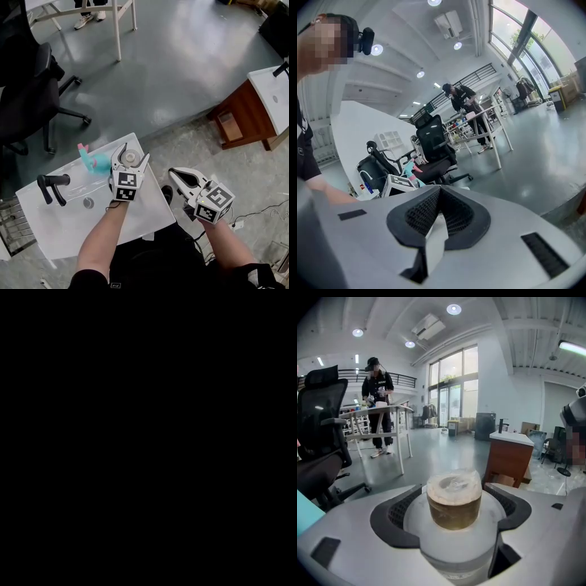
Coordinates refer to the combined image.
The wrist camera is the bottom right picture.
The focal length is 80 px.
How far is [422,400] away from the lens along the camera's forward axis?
5426mm

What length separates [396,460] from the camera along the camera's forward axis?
1271 mm

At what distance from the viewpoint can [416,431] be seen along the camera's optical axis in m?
4.371

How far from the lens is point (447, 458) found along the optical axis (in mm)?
1392

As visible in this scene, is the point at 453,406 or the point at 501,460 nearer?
the point at 501,460

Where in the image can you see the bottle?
(454, 508)

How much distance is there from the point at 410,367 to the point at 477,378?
5.079 meters

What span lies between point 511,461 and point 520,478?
0.671 feet

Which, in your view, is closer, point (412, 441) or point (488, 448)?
point (488, 448)

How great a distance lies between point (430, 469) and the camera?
1.070 metres

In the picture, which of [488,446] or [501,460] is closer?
[501,460]

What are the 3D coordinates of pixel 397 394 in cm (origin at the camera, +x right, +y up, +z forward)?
(-321.1, 330.5, 548.7)

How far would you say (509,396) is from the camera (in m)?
2.147

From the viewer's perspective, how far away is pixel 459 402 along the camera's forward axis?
3891 millimetres

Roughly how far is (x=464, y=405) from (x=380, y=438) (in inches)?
139.66

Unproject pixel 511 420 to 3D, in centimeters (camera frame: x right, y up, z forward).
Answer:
(235.5, 72.6, 229.4)

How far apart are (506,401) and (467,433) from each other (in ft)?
6.348

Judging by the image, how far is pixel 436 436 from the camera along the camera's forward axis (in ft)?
9.788
